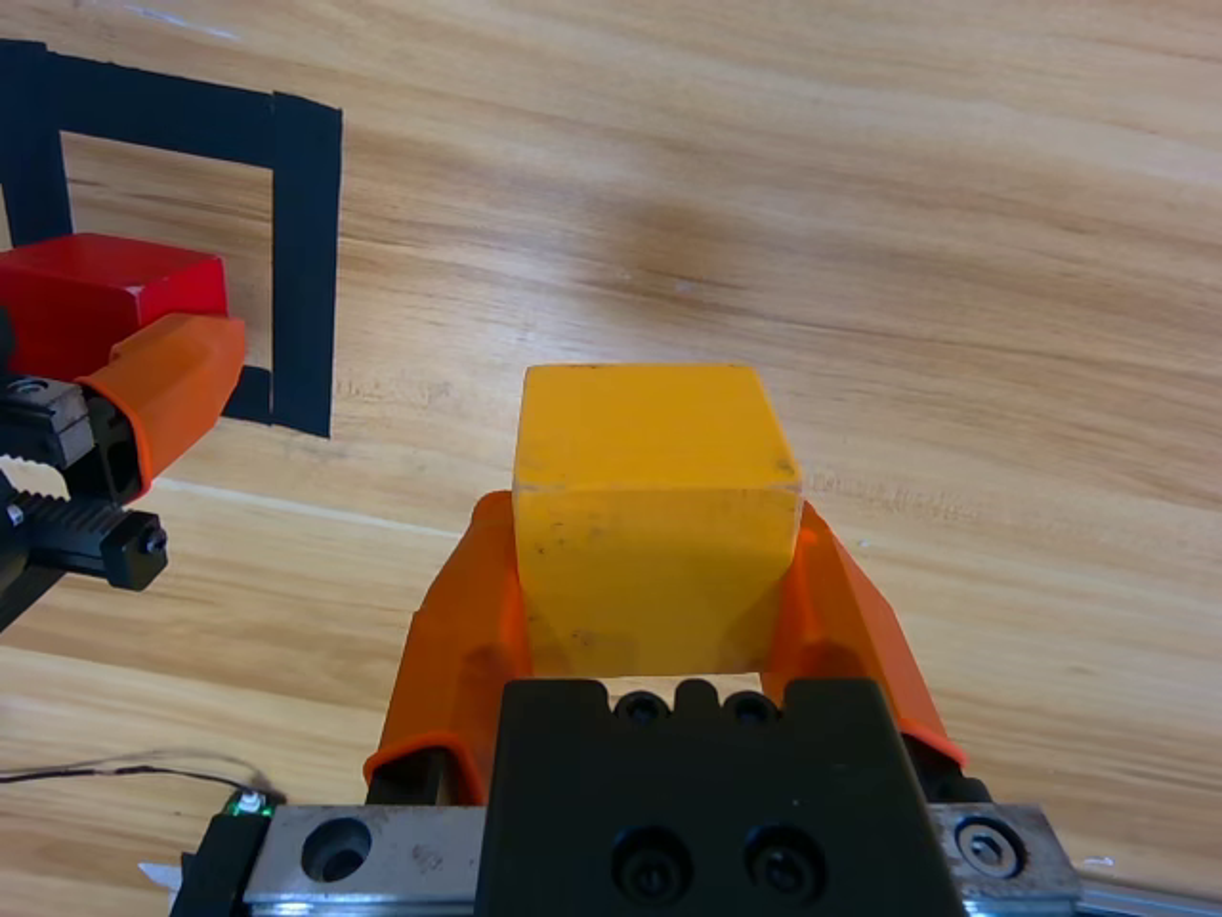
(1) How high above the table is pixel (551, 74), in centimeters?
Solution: 0.0
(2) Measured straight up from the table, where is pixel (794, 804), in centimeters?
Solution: 18.0
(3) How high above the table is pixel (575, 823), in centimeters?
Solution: 18.3
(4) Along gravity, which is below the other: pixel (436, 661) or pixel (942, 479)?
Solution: pixel (942, 479)
